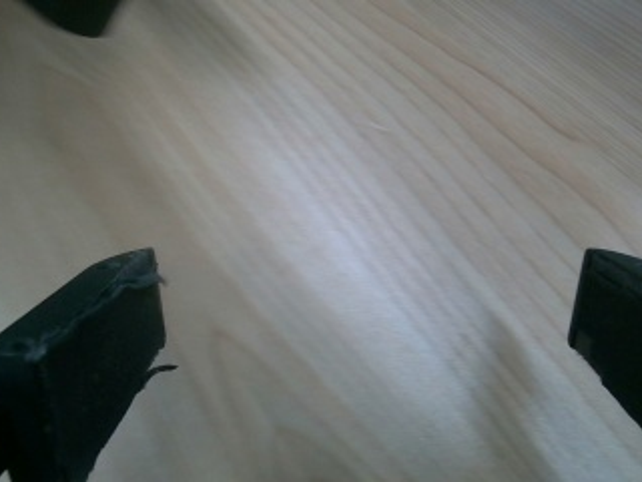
What's the as-the-crow-flies distance from the surface at column 305, row 73 to the surface at column 49, row 272?
[A] 0.03 metres
[B] 0.02 metres
[C] 0.11 metres
[D] 0.06 metres
Answer: C
am i right that the surface at column 305, row 73 is further from camera than the surface at column 528, row 256
[A] Yes
[B] No
Answer: A
Guess how far the surface at column 398, row 65 is from the lens.
[A] 0.16 metres
[B] 0.30 metres
[C] 0.56 metres
[D] 1.05 metres
Answer: A
So is the surface at column 514, row 362 further from the camera than 0.2 metres, would you say?
[A] No
[B] Yes
Answer: A
Does the surface at column 35, row 39 or the surface at column 49, row 272 sit farther from the camera?
[A] the surface at column 35, row 39
[B] the surface at column 49, row 272
Answer: A
